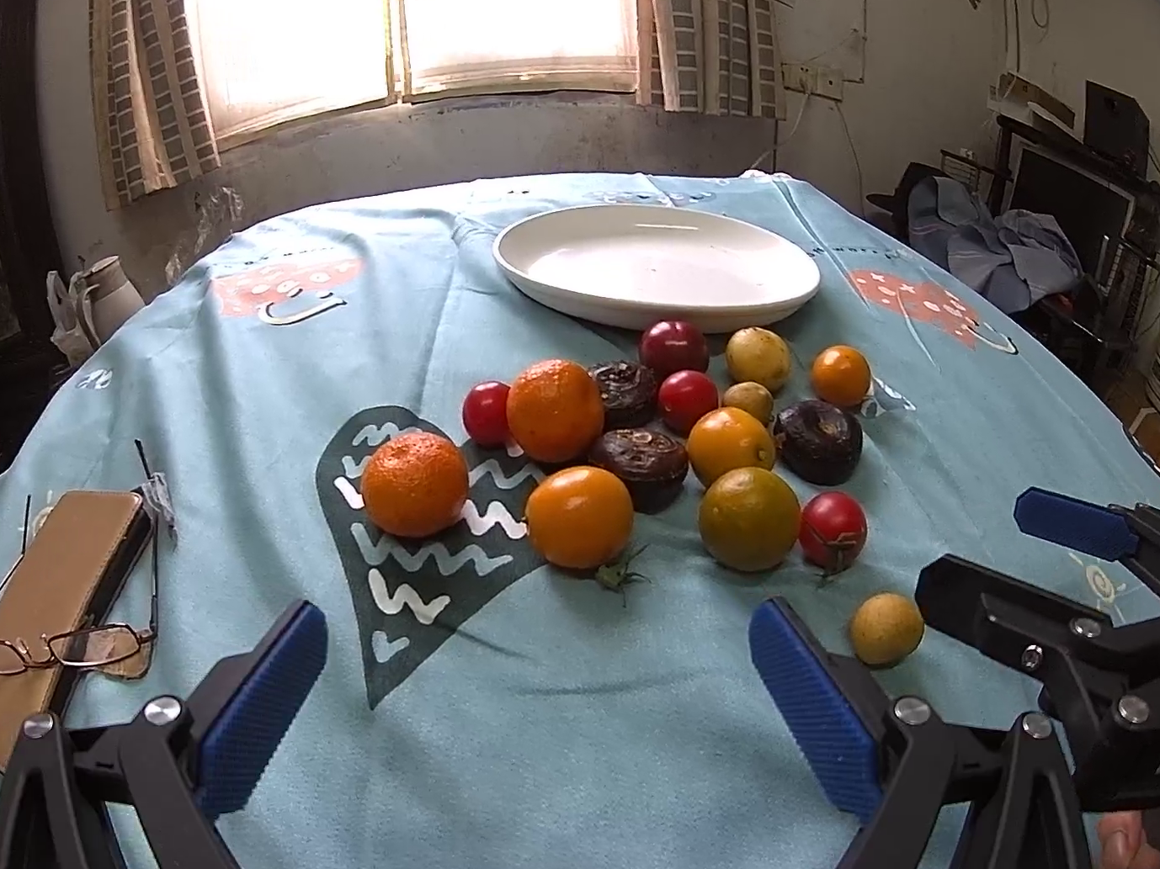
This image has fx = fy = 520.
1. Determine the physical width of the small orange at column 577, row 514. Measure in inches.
about 1.5 in
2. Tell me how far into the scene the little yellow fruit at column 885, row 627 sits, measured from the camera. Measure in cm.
about 13.8 cm
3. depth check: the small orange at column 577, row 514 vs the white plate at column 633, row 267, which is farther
the white plate
